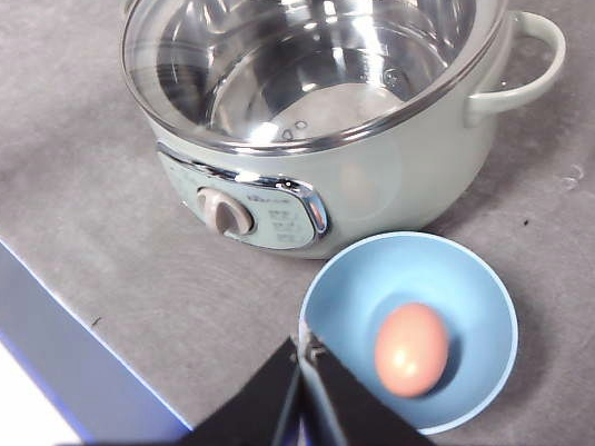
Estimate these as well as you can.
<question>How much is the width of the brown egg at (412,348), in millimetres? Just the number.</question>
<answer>43</answer>
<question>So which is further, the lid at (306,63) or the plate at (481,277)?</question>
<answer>lid</answer>
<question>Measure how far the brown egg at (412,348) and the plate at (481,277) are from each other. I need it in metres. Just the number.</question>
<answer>0.059</answer>
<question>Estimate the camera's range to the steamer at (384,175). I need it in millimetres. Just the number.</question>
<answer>283</answer>
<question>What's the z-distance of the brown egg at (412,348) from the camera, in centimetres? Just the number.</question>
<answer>29.3</answer>
